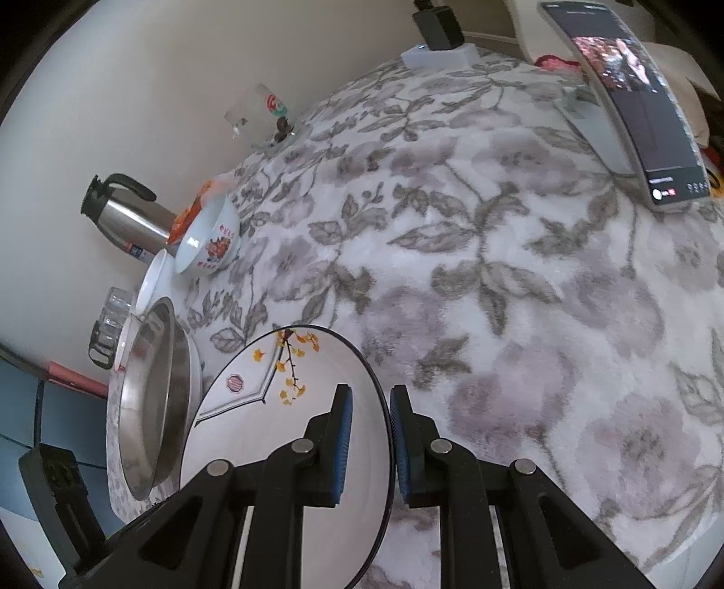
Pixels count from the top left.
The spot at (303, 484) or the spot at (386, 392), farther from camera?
I think the spot at (386, 392).
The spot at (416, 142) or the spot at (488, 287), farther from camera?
I think the spot at (416, 142).
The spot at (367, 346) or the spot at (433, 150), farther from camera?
I think the spot at (433, 150).
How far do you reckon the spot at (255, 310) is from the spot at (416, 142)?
About 21.4 cm.
